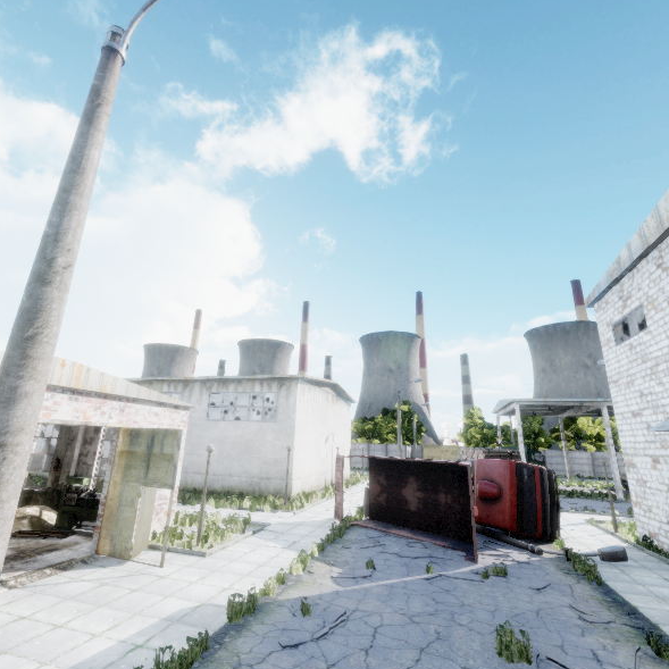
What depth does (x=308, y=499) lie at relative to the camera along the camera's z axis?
23.1 meters

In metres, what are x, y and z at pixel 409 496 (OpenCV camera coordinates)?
(3.43, 7.55, 17.02)

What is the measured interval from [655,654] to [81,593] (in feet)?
40.9

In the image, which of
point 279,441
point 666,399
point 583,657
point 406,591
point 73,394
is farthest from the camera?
point 279,441

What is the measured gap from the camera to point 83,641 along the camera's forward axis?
22.1ft

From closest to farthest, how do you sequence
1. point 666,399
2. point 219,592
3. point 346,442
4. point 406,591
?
1. point 219,592
2. point 406,591
3. point 666,399
4. point 346,442

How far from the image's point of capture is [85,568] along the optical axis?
33.9ft

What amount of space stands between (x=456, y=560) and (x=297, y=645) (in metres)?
7.48

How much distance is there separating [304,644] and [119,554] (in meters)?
7.21

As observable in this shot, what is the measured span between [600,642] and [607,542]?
36.0 feet

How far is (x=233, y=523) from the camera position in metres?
14.9

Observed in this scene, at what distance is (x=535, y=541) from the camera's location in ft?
52.1

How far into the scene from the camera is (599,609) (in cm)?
930

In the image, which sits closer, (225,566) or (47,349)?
(47,349)

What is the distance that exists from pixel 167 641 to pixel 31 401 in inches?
247

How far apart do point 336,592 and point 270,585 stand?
174cm

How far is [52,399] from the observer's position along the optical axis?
33.4ft

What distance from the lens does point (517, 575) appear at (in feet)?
37.7

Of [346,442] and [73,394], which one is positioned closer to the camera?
[73,394]

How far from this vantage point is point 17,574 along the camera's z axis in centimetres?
943

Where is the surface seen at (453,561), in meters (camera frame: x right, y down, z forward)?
(3.95, 7.62, 12.35)

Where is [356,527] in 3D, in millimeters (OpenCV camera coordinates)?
(956, 8964, 16933)

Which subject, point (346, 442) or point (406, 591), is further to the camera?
point (346, 442)
